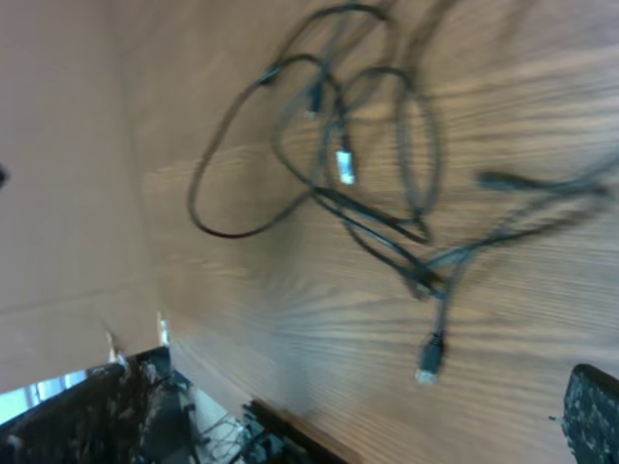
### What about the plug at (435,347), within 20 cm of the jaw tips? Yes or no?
No

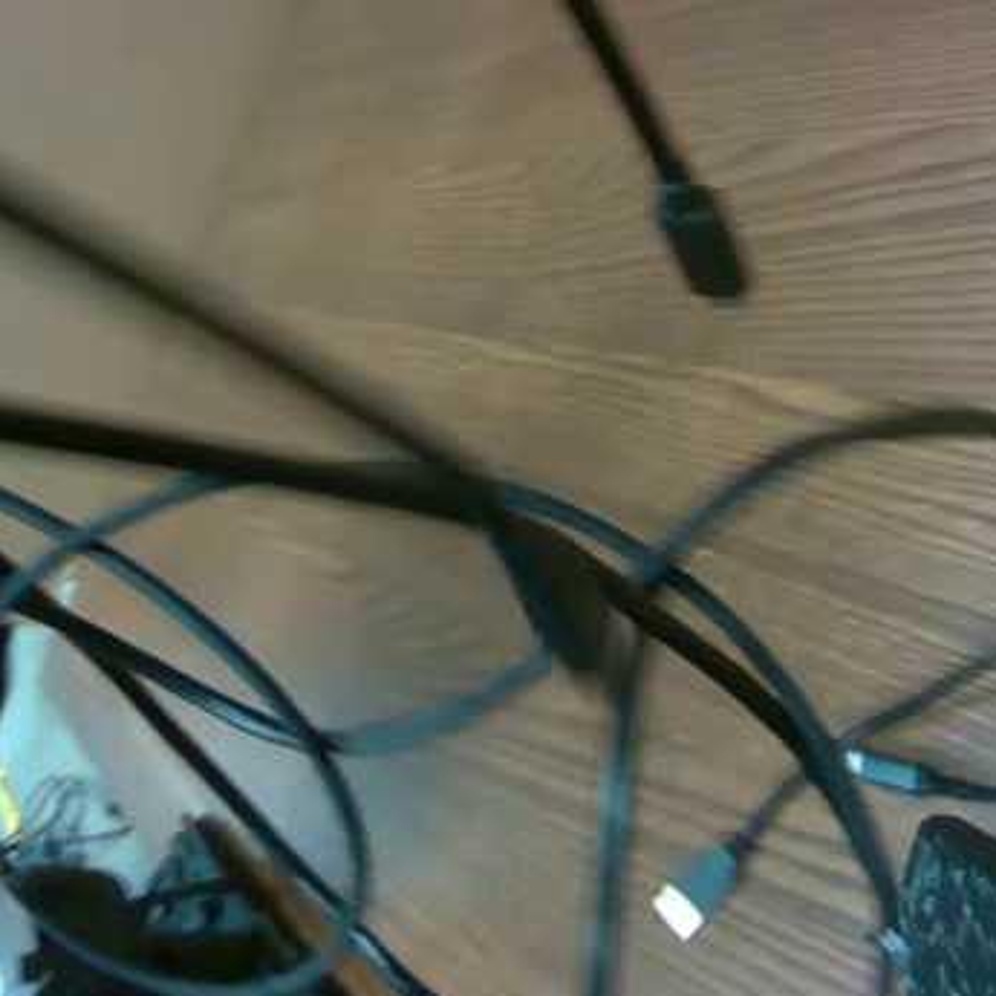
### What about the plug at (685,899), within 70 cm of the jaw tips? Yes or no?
Yes

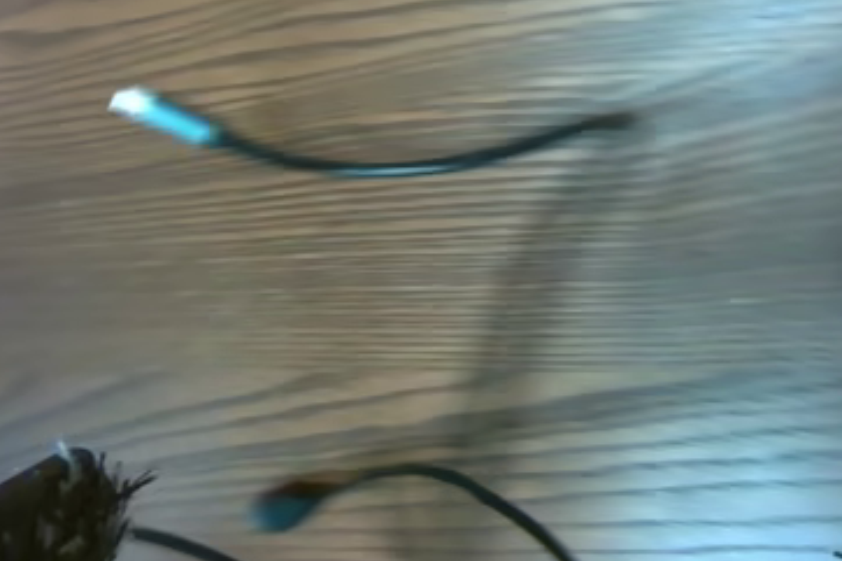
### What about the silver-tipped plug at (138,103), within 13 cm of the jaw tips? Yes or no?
No

